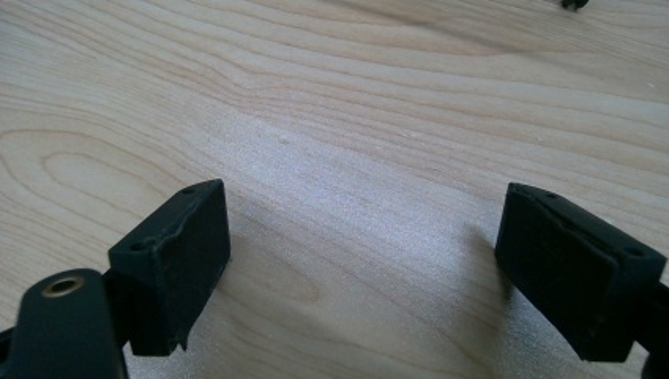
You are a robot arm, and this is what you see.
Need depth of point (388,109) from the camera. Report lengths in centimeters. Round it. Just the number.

13

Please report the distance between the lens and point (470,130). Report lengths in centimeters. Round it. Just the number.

12

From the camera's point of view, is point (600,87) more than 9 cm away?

yes

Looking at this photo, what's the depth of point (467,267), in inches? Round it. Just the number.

4

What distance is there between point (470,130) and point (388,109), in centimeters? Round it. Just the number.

3

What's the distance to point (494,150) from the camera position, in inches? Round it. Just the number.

5

